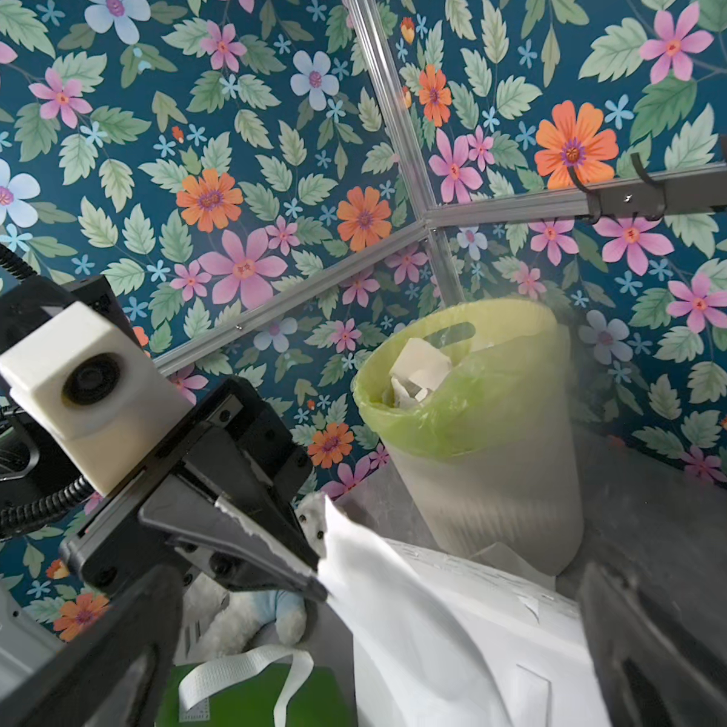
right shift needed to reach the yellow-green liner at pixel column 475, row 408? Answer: Yes
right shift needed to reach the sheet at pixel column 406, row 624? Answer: Yes
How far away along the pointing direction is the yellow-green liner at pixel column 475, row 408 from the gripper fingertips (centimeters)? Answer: About 27.4 cm.
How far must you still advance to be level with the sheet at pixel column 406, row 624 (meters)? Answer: 0.015 m.
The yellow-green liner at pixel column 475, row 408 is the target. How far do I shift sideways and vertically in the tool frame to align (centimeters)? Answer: Right 10.0 cm and down 13.4 cm.
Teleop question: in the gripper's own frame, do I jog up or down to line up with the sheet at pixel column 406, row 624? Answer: Down.
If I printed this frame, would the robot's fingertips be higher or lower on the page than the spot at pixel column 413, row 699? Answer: Higher.
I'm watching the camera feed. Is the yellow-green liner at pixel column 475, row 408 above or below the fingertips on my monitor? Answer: Above.
